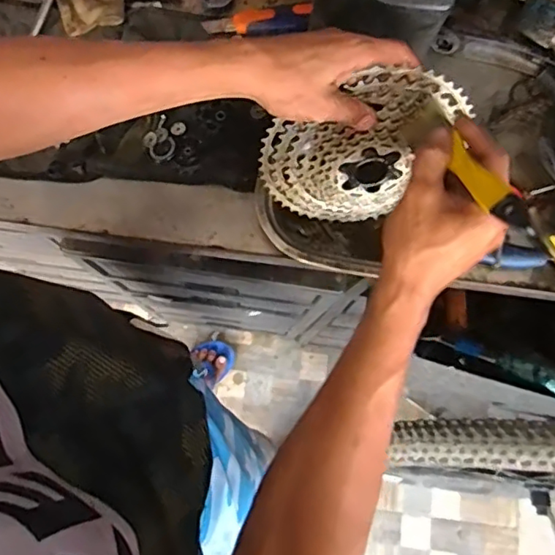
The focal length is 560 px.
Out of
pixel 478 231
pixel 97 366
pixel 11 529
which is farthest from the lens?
pixel 478 231

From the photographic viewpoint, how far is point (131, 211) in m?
0.62

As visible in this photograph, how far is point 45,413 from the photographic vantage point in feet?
1.06

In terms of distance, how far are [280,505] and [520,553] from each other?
46.67 inches

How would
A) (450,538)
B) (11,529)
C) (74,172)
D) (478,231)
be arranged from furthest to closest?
(450,538), (74,172), (478,231), (11,529)

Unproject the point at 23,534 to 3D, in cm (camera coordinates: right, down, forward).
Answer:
(-9.7, 9.6, 22.5)

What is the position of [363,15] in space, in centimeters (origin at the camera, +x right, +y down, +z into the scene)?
(8.3, -25.5, 52.1)

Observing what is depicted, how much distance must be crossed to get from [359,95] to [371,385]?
0.23m

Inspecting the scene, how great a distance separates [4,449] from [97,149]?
0.41m

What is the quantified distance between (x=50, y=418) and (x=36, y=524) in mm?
99

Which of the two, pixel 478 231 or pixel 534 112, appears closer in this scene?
pixel 478 231

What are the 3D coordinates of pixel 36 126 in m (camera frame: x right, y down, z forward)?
(-0.167, -0.105, 0.375)

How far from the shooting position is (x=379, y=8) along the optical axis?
20.31 inches

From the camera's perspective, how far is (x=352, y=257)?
59.2 centimetres

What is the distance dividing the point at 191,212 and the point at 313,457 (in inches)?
12.03

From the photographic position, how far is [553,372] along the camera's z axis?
702mm

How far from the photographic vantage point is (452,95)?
47.2 cm

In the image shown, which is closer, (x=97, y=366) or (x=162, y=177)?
(x=97, y=366)

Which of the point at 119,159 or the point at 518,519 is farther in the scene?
the point at 518,519

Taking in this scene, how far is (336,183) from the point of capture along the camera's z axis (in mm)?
523

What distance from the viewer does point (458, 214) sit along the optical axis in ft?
1.32

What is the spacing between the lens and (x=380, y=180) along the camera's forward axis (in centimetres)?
52.5

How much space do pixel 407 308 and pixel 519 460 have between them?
1.539ft
